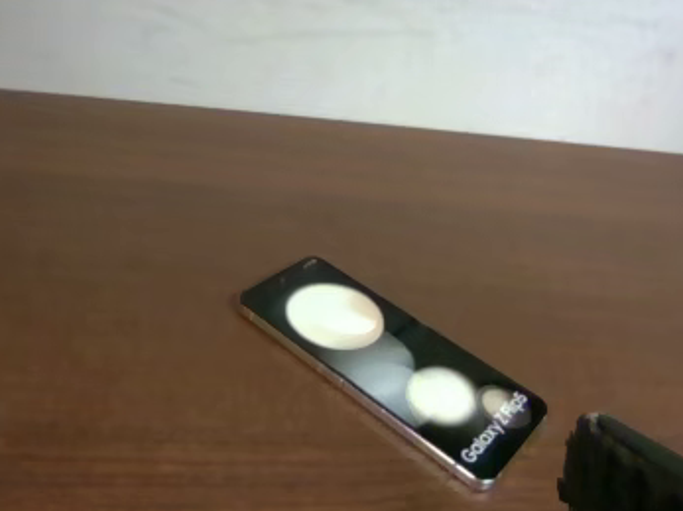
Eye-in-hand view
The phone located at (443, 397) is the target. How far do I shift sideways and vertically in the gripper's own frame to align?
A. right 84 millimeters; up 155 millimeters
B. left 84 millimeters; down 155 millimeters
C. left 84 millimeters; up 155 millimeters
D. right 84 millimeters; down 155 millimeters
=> D
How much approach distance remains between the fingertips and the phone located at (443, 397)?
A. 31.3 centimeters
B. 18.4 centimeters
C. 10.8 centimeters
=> B
